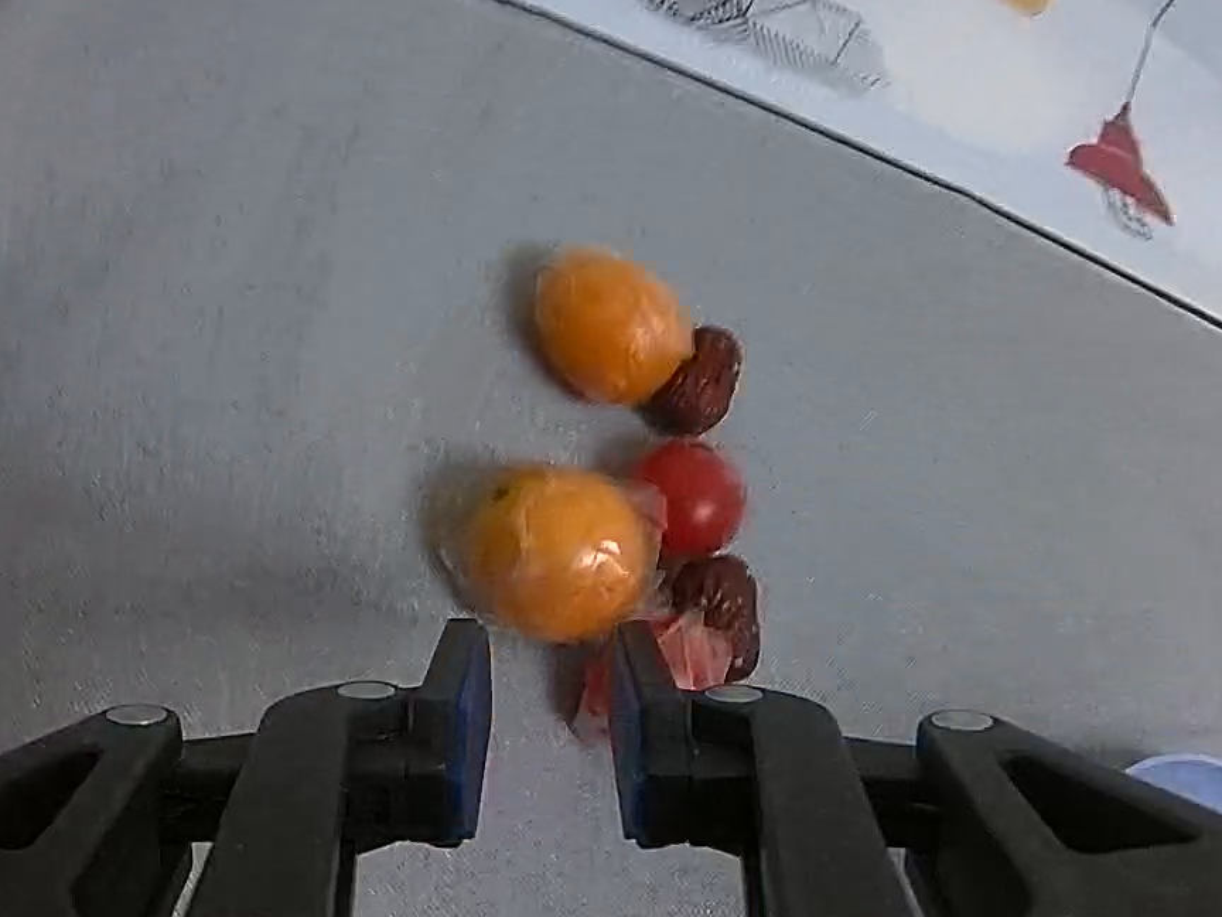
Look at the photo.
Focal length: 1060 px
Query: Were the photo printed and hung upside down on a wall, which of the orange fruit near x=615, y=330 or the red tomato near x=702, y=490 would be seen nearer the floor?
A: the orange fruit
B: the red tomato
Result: A
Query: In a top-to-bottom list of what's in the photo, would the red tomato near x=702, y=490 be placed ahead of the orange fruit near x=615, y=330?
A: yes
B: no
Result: B
